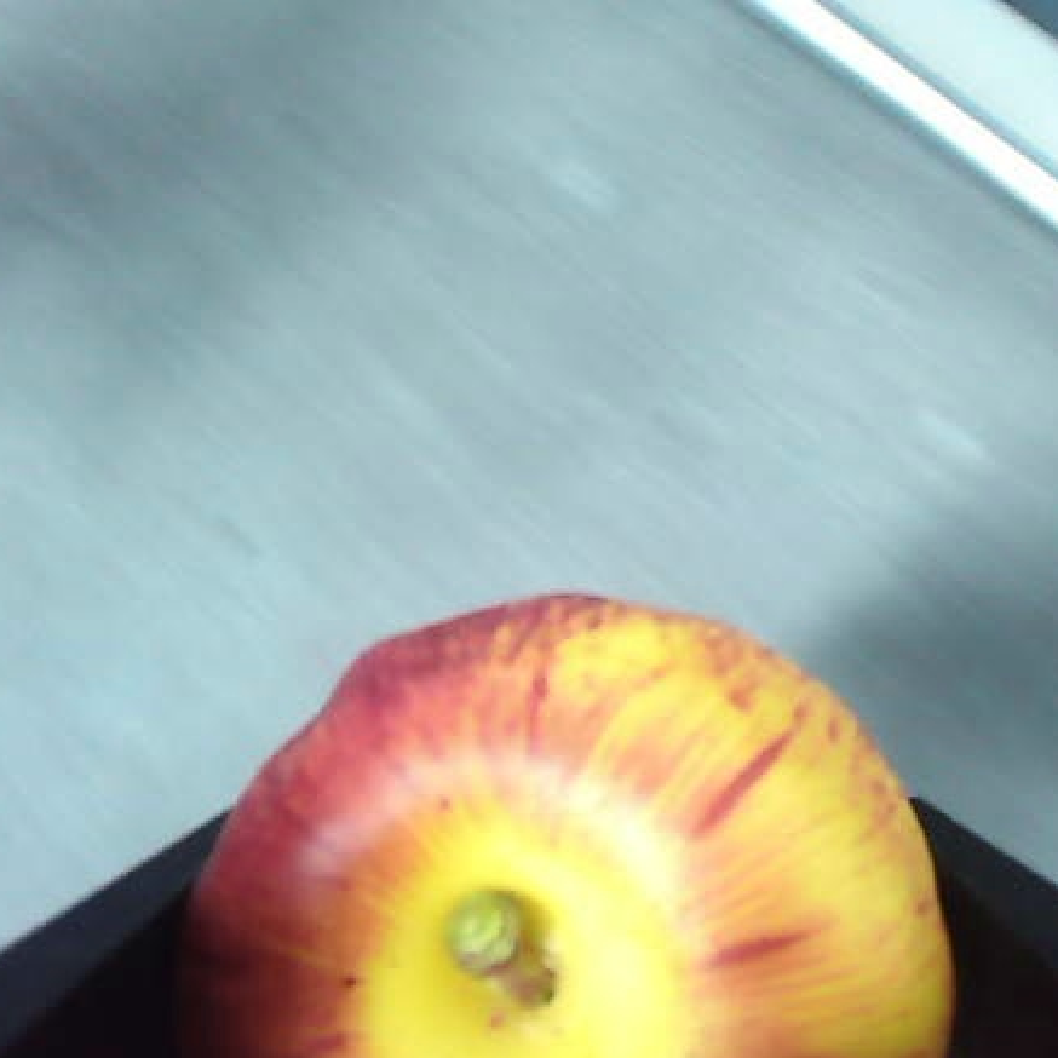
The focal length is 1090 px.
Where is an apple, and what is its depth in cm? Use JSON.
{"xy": [570, 889], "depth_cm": 8.3}
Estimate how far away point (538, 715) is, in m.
0.085
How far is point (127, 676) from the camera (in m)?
0.290
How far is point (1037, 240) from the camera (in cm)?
28.2
